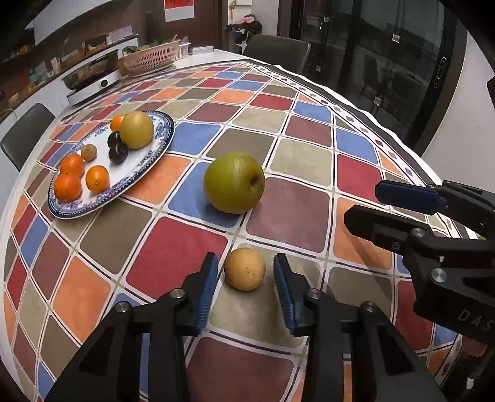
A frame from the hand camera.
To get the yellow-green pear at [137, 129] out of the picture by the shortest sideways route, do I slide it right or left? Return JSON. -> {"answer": "left"}
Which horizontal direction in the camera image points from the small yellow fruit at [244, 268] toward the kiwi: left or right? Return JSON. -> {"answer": "left"}
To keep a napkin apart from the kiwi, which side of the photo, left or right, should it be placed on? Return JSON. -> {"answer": "right"}
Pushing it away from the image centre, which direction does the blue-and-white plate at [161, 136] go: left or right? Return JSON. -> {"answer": "left"}
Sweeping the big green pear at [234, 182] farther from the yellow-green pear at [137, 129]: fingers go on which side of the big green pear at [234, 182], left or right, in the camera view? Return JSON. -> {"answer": "left"}
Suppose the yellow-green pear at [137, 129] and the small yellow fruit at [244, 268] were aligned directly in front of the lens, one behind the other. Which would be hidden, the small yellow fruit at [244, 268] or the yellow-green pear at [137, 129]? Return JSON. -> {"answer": "the yellow-green pear"}
